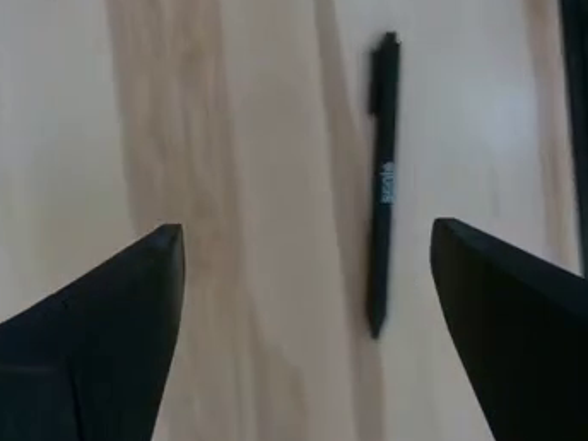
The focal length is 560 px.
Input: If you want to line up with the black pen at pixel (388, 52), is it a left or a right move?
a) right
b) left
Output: a
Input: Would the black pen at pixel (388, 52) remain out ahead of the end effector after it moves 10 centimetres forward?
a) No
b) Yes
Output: b
